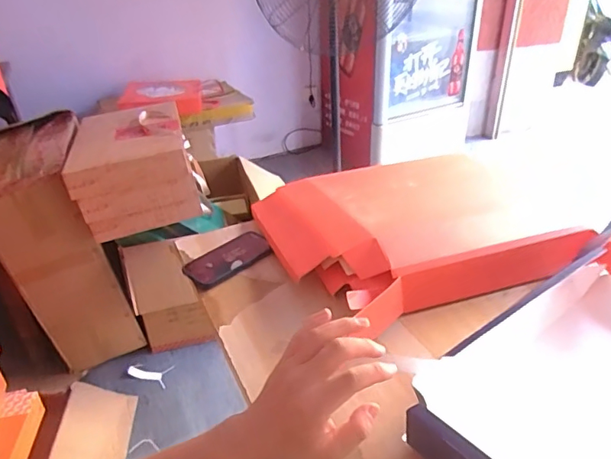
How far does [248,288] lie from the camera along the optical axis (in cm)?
84.7

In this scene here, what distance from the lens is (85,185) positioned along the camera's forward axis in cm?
136.2

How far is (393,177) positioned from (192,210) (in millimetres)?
719

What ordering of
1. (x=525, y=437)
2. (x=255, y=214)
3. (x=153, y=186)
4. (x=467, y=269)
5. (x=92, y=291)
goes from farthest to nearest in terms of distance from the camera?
(x=92, y=291) > (x=153, y=186) > (x=255, y=214) > (x=467, y=269) > (x=525, y=437)

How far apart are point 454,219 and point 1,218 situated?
123.0 centimetres

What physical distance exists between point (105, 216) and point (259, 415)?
1143mm

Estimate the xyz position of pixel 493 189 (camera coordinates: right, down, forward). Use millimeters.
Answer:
(337, -72, 903)

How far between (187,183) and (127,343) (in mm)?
695

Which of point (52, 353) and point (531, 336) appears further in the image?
point (52, 353)

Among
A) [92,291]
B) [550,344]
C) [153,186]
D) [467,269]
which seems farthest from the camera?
[92,291]

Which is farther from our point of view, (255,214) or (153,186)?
(153,186)

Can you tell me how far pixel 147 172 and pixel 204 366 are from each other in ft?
2.47

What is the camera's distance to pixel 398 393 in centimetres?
58.7

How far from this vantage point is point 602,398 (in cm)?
63.7

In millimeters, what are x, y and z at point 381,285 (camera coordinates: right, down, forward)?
(114, 84, 752)

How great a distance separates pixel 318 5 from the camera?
223.8 centimetres

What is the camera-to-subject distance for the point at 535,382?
644mm

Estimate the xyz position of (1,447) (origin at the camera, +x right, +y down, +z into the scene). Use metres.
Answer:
(-0.773, 0.555, 1.273)

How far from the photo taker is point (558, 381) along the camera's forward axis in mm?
650

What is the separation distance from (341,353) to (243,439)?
121 millimetres

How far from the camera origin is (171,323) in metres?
1.81

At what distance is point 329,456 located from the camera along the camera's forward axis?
45.4 centimetres

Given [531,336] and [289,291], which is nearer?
[531,336]
